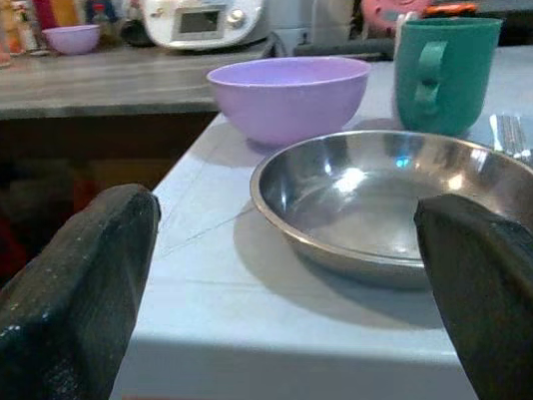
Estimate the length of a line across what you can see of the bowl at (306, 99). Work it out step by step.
True span ≈ 12.1 cm
Endpoints: (220, 106), (362, 95)
Apparent span = sqrt((362 - 220)^2 + (106 - 95)^2) = 142 px
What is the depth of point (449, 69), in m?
0.313
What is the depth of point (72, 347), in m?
0.059
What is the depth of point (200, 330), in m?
0.179
